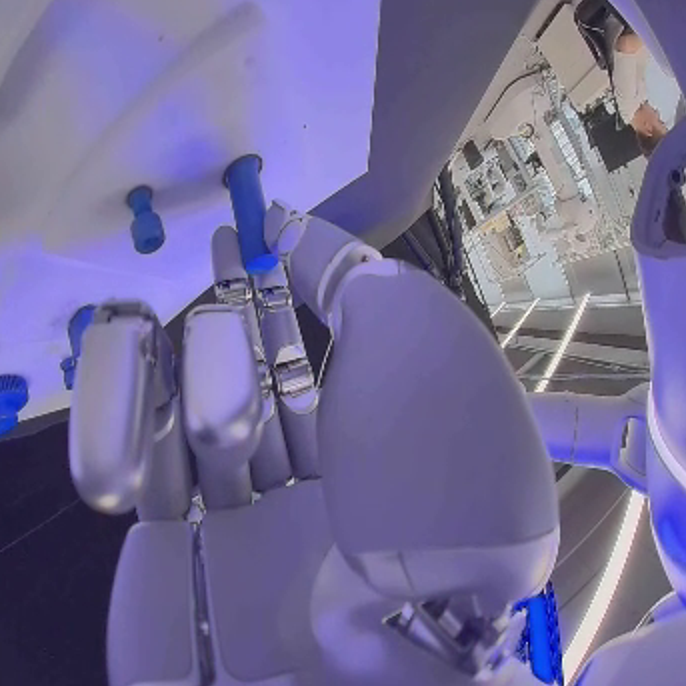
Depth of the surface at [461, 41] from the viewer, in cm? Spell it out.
Twelve centimetres.
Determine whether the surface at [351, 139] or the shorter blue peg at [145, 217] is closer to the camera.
The shorter blue peg at [145, 217].
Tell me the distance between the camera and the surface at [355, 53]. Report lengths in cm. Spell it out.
Ten centimetres.
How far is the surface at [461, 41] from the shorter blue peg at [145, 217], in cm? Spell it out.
Nineteen centimetres.
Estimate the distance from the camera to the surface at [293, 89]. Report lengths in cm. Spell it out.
Ten centimetres.
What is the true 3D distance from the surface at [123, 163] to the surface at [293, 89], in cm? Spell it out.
Eight centimetres.
